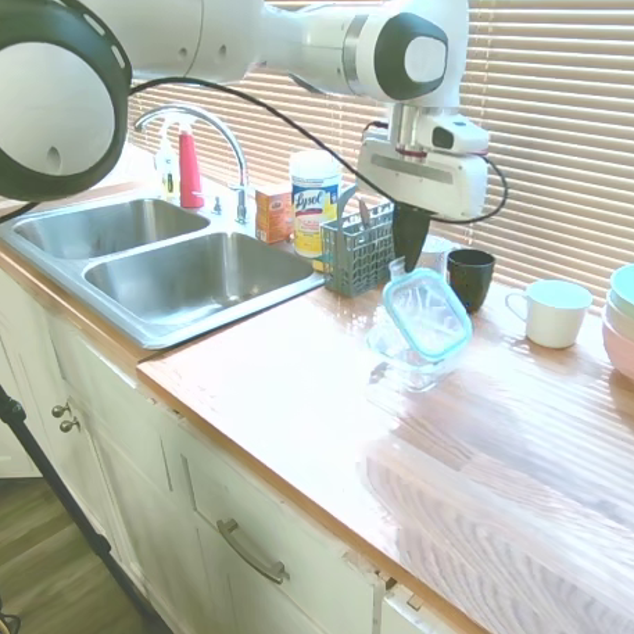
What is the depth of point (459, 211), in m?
0.66
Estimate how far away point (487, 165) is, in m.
0.65
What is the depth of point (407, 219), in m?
0.74
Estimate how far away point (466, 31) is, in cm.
61.5
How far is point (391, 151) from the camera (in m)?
0.71
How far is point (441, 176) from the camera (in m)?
0.67
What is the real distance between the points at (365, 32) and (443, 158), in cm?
16.9
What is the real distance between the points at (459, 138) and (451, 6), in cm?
13.7
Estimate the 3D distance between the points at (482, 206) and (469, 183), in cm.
3.9
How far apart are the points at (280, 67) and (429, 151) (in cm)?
19.7
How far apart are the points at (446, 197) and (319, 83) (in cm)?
20.0
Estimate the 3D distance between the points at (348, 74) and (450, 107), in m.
0.14
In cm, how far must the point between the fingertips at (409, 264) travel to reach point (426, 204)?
10.1
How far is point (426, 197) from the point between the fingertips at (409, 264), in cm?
11.0
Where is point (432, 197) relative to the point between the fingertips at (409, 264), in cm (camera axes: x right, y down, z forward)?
1.9, -7.4, -8.6
